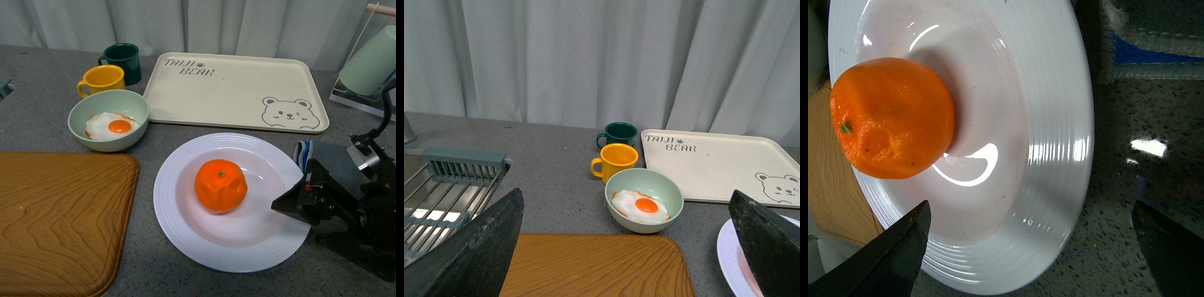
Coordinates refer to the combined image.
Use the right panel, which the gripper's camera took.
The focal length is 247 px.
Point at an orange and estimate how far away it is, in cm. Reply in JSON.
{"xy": [892, 118], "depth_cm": 12.7}
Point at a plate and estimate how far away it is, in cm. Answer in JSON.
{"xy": [1055, 179], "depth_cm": 10.3}
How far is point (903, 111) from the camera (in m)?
0.129
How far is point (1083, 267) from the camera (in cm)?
14.1
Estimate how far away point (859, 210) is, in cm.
31.1
